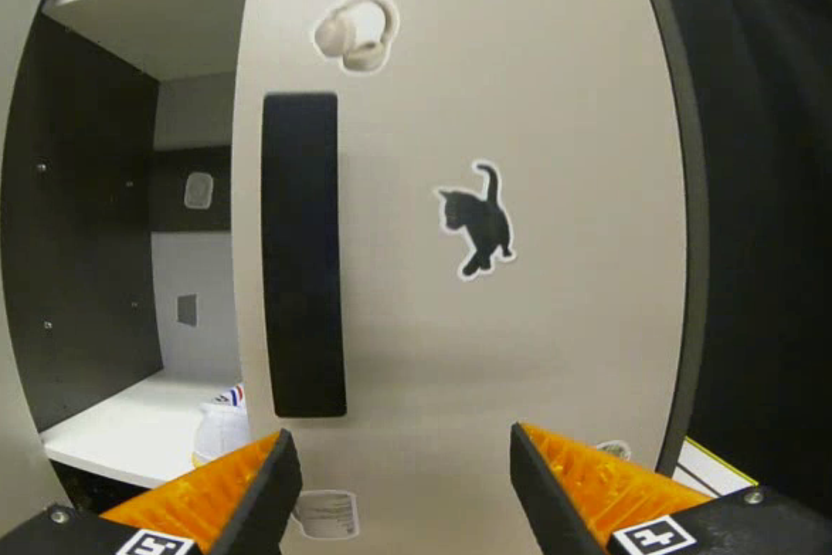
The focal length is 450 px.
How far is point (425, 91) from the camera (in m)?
0.210
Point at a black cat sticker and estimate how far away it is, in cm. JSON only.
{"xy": [476, 219], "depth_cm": 20.8}
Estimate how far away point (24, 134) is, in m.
0.318
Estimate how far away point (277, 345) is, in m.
0.160
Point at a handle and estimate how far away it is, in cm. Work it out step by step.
Position in the image: (304, 256)
Endpoints: (262, 257), (339, 254)
Size in pixels = sqrt((339 - 262)^2 + (257 - 254)^2) = 77 px
Real size ≈ 2.8 cm
Depth = focal length * real size / size in pixels = 450 * 2.8 / 77 = 16.4 cm
